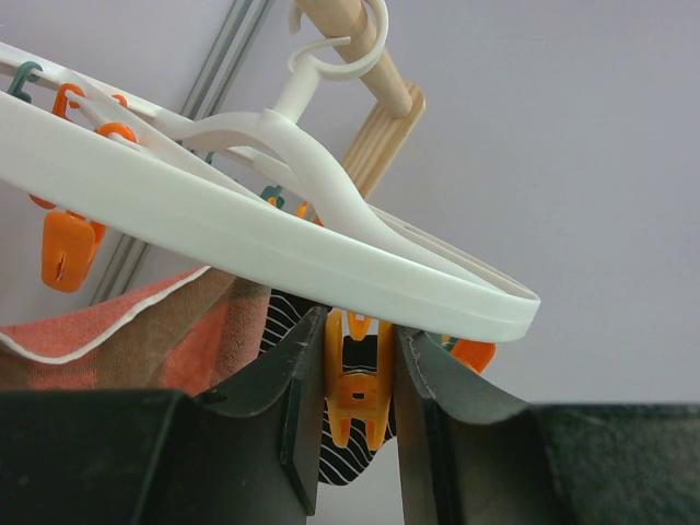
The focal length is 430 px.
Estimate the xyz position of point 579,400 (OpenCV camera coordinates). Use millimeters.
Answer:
(278, 171, 527)

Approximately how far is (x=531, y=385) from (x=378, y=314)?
511mm

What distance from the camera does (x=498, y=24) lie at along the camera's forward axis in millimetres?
516

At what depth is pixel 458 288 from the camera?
4.32 inches

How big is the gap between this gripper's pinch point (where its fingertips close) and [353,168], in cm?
33.9

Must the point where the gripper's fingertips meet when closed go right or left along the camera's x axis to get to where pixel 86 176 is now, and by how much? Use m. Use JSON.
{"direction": "left", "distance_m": 0.051}

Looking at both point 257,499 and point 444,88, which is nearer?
point 257,499

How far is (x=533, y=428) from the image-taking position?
0.120ft

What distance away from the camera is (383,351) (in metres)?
0.124

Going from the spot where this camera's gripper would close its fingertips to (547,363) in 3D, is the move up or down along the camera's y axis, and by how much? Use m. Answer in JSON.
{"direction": "down", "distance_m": 0.108}

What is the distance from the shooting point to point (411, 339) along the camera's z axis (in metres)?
0.109

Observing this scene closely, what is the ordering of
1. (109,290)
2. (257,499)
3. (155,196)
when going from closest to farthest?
(257,499) → (155,196) → (109,290)

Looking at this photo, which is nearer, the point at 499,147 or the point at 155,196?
the point at 155,196

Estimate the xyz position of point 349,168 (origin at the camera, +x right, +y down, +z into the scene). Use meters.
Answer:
(-0.007, -0.103, 0.467)

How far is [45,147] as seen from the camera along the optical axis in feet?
0.256

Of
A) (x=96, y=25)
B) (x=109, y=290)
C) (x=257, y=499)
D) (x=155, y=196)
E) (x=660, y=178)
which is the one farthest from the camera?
(x=109, y=290)

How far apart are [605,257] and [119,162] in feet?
1.819

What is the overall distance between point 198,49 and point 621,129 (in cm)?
52.6

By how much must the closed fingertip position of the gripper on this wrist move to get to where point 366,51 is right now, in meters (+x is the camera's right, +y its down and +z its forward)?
(0.006, -0.146, 0.107)

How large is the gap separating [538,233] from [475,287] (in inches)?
18.12

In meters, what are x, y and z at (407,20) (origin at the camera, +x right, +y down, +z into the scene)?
(0.066, -0.310, 0.540)

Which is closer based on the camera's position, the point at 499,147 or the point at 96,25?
the point at 96,25

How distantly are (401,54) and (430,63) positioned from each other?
0.039m

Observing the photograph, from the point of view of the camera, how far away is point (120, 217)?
8.2cm

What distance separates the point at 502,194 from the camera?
533mm

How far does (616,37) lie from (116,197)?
23.41 inches

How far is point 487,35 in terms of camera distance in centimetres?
52.0
